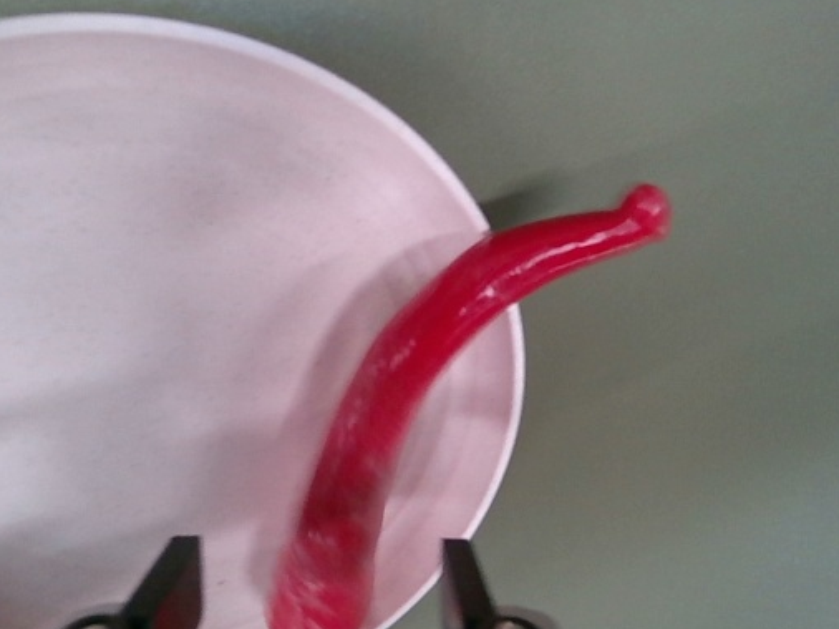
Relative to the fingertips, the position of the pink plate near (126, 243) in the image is higher.
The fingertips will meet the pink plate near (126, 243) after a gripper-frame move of 0.047 m left, 0.083 m up and 0.002 m back.
